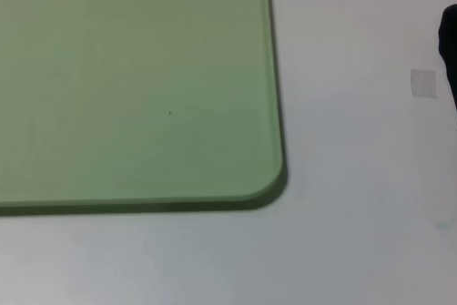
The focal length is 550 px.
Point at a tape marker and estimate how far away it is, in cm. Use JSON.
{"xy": [424, 82], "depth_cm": 45.2}
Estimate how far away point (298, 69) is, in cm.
45.9
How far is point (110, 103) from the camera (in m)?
0.436
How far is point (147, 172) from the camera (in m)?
0.404
